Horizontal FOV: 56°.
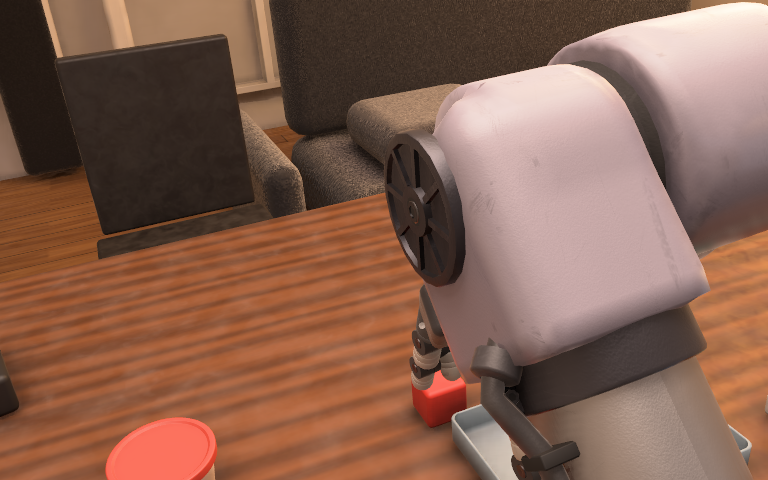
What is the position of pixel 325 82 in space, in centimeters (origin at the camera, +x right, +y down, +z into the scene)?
(-22.6, -60.8, 276.4)

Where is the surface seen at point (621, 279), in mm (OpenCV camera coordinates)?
(57, 9, 170)

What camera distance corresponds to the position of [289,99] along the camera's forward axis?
2778 millimetres

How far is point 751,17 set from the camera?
0.208 meters

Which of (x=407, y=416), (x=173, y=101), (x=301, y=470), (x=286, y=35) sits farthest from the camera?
(x=286, y=35)

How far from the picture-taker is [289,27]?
2639 millimetres

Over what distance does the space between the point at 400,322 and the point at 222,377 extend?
22.5 centimetres

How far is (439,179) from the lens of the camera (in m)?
0.178

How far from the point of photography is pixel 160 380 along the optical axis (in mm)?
822

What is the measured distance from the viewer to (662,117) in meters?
0.188

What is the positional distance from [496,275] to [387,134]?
2.236 m

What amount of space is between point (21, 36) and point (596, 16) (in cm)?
257.5

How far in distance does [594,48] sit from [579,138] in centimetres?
4.1

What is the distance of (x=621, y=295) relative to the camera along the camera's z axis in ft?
0.554

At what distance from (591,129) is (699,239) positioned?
0.049 m

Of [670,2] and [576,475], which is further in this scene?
[670,2]

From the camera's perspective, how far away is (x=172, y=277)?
1.041m

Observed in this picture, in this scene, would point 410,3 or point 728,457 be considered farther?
point 410,3

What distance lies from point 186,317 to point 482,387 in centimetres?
81.6

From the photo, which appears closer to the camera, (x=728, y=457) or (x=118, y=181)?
(x=728, y=457)

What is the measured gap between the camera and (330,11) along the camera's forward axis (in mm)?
2663

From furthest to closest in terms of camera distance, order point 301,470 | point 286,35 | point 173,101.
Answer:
1. point 286,35
2. point 173,101
3. point 301,470

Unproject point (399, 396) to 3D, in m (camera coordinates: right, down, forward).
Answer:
(0.017, 0.167, 0.765)
